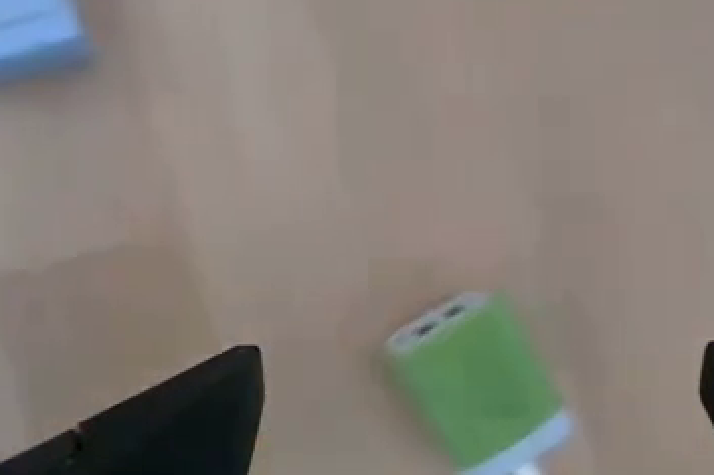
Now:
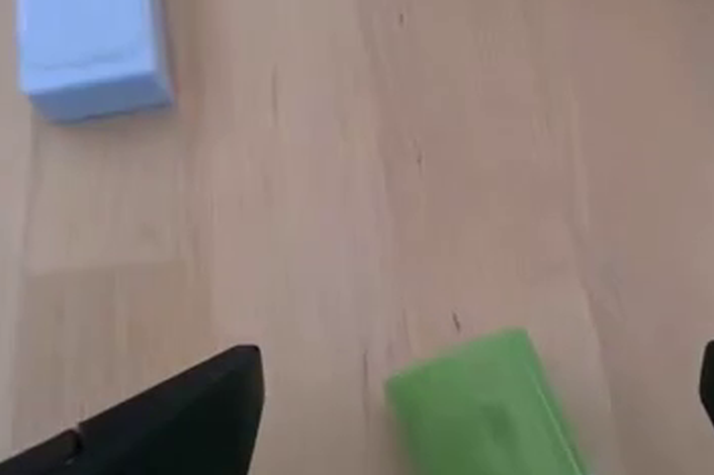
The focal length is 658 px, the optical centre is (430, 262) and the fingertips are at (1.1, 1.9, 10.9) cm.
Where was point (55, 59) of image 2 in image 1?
out of view
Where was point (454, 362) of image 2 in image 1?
[446, 345]
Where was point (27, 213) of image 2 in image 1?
out of view
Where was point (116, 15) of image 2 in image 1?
out of view
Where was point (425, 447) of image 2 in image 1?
[428, 410]
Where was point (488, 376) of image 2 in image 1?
[479, 351]
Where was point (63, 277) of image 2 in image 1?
[29, 266]
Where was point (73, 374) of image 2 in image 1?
[71, 357]
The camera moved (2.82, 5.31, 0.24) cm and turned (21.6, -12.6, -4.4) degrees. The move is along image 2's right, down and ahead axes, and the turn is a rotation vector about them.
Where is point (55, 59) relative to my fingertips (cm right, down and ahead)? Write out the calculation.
In image 1: out of view, so can't triangulate
Depth ≈ 16.6 cm
Right of the camera ≈ -9.6 cm
Down from the camera ≈ -5.2 cm
From the fingertips = (right, down, depth) − fingertips = (-9.6, -5.2, 16.6) − (1.1, 1.9, 10.9) = (-10.7, -7.1, 5.7) cm
Would closing now pinch that exact spot? no
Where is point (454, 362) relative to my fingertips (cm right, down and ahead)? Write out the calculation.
In image 1: (446, 345)
Lens distortion: small
Corrected for the turn = (446, 345) rotated by (-21.6, 12.6, 4.4) degrees = (590, 639)
Disparity in y = 639 − 362 = 277 px
Pixels from centre = 639 − 262 = 377 px
Depth = (focal length × move down − pixels from centre × move ahead) / disparity = (658 × 5.31 − 377 × 0.24) / 277 = (3493.98 − 90.48) / 277 = 3403.5 / 277 = 12.3 cm
Right of the camera = (x − centre x) × depth / focal length = (454 − 430) × 12.3 / 658 = 0.4 cm
Down from the camera = (y − centre y) × depth / focal length = (362 − 262) × 12.3 / 658 = 1.9 cm
From the fingertips = (right, down, depth) − fingertips = (0.4, 1.9, 12.3) − (1.1, 1.9, 10.9) = (-0.7, 0.0, 1.4) cm
Would closing now pinch that exact spot? maybe
